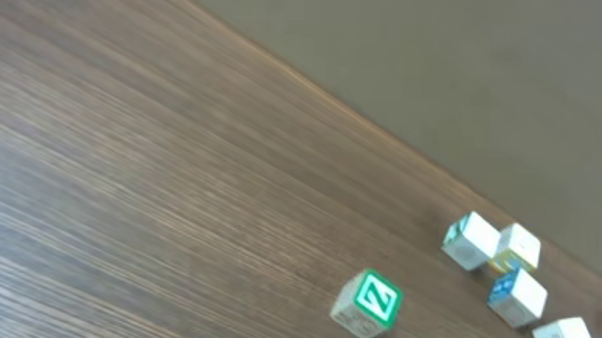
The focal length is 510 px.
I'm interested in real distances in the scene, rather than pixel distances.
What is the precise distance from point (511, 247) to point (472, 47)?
0.525ft

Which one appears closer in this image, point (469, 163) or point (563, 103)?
point (563, 103)

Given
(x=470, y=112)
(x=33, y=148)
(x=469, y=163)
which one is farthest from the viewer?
(x=469, y=163)

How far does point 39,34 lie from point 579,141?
1.318ft

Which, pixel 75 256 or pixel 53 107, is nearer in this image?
pixel 75 256

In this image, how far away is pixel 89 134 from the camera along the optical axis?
32.9 centimetres

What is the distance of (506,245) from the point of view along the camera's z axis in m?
0.39

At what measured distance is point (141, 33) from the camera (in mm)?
393

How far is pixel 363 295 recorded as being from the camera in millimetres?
309

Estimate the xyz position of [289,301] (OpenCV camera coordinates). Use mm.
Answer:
(-7, 85, 319)

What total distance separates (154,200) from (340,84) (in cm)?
19.4

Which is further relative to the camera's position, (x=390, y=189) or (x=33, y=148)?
(x=390, y=189)

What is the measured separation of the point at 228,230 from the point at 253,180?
4.5 centimetres

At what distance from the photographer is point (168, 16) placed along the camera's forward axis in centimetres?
41.5

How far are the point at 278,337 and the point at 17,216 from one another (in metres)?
0.16

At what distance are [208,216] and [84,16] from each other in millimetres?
176

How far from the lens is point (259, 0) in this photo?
41.1cm

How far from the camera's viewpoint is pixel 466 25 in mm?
360

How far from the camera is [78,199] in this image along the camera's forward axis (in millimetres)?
302

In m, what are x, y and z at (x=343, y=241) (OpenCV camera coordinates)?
(0.032, 0.053, 0.363)

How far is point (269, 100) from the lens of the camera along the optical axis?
0.41m

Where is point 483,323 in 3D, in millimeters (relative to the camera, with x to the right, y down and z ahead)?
(142, 120, 374)

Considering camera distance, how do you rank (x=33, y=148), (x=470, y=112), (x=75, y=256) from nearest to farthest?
(x=75, y=256), (x=33, y=148), (x=470, y=112)
